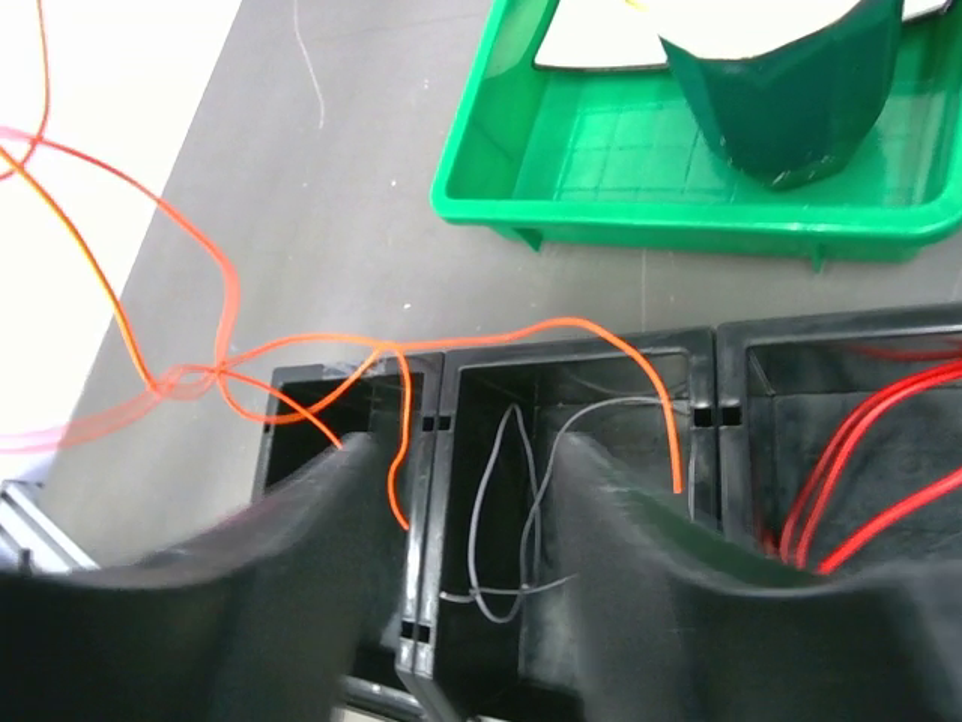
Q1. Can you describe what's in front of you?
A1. I see a grey surface with a row of open black bins, and a green tray behind them holding a dark green object and something white. Thin orange cables trail across from the left and over the bins. Grey and red cables lie inside some of the bins.

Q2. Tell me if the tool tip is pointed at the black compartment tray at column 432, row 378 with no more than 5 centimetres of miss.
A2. no

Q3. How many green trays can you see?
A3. I can see one green tray.

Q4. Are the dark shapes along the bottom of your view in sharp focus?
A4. No, they look blurry.

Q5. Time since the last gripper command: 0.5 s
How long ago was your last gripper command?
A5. 0.5 s ago

